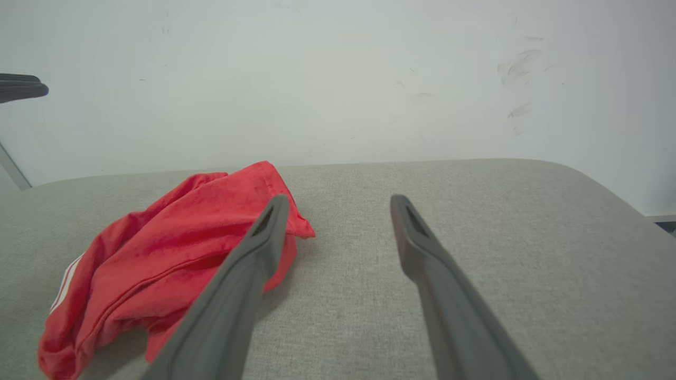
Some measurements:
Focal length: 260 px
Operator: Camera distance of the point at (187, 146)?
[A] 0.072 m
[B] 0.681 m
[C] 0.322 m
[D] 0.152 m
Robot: B
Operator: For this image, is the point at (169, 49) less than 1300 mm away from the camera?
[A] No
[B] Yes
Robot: B
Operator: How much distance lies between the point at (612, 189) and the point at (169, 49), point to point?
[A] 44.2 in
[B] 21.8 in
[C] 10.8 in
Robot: A
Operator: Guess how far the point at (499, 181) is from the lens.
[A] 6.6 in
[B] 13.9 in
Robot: B
